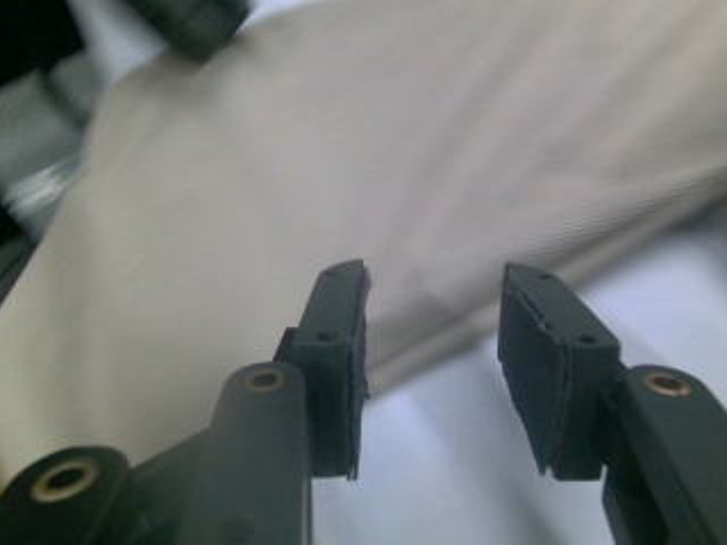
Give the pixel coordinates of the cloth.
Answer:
(364,148)

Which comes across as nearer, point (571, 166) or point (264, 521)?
point (264, 521)

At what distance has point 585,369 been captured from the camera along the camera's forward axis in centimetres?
6.6

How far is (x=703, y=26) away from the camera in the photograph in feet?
0.559

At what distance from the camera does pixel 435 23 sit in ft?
0.647

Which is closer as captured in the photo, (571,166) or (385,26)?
(571,166)

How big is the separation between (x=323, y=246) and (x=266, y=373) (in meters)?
0.077

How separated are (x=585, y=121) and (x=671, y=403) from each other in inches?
4.78

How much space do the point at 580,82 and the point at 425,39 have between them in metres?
0.063

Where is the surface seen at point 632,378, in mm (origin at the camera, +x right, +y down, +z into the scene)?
(37, 14, 65)

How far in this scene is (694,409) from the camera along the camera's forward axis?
5.8cm

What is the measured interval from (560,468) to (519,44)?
6.31 inches

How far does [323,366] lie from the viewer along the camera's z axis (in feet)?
0.229

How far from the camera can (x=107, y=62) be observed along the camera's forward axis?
0.223 meters

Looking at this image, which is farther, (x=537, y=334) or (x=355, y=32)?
(x=355, y=32)

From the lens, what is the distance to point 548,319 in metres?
0.073

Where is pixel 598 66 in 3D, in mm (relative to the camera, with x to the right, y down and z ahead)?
(81, -71, 166)

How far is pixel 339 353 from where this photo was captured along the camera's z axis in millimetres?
69
